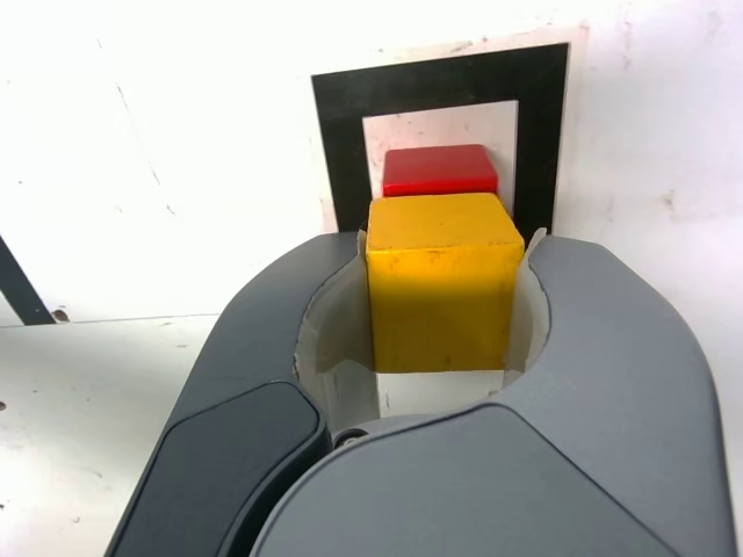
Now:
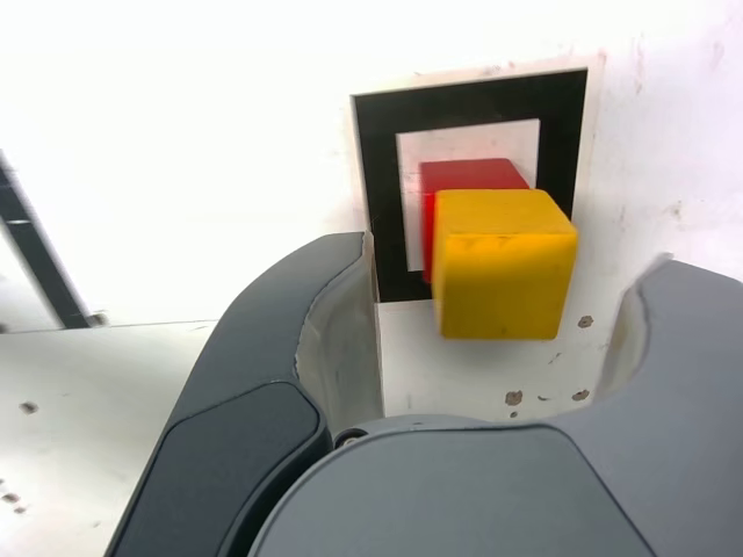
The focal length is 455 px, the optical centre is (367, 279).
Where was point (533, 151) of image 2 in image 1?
[511, 136]
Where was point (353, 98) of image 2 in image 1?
[313, 78]
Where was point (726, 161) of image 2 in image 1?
[724, 146]
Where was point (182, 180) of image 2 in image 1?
[136, 169]
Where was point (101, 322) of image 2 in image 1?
[63, 317]
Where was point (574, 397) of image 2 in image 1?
hidden
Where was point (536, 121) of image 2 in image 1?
[514, 102]
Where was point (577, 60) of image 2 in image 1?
[557, 34]
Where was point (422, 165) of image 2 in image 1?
[388, 153]
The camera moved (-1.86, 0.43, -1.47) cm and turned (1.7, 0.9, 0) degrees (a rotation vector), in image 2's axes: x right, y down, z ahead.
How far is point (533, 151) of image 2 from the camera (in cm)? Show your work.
Match in image 1: (511, 136)
Lens distortion: small
With the camera's turn undone = (511, 136) rotated by (-1.7, -0.9, 0) degrees = (502, 151)
Disparity in x = 502 - 533 = -31 px
Pixels from centre = 502 - 367 = 135 px
Depth = (focal length * move right - pixels from centre * move ahead) / disparity = (455 * (-1.86) - 135 * (-1.47)) / (-31) = (-846.3 - (-198.45)) / (-31) = -647.85 / (-31) = 20.9 cm
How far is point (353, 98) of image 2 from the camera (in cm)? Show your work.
Match in image 1: (313, 78)
Lens distortion: small
With the camera's turn undone = (313, 78) rotated by (-1.7, -0.9, 0) degrees = (306, 94)
Disparity in x = 306 - 353 = -47 px
Pixels from centre = 306 - 367 = -61 px
Depth = (focal length * move right - pixels from centre * move ahead) / disparity = (455 * (-1.86) - (-61) * (-1.47)) / (-47) = (-846.3 - 89.67) / (-47) = -935.97 / (-47) = 19.9 cm
